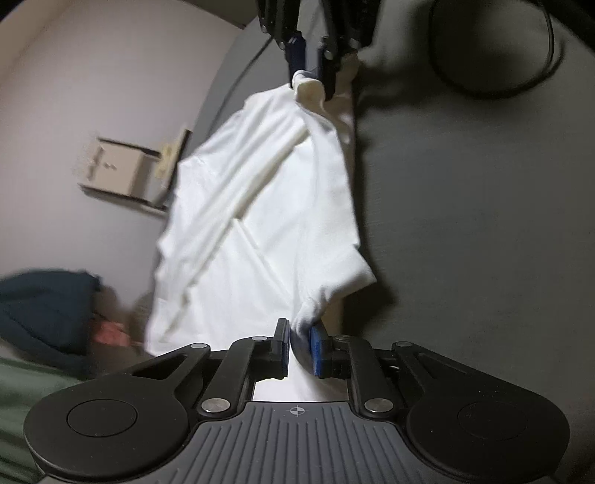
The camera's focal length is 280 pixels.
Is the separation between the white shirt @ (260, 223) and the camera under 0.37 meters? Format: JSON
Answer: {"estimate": true}
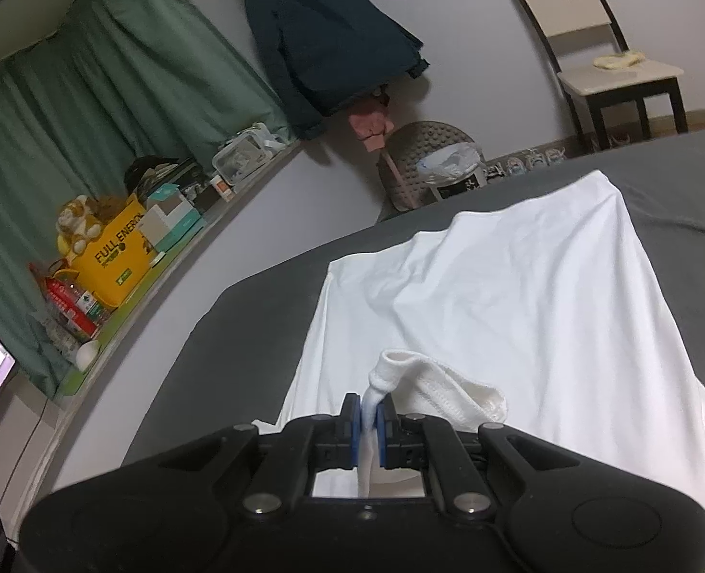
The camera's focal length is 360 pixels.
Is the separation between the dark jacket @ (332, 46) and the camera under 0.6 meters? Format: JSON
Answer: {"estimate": false}
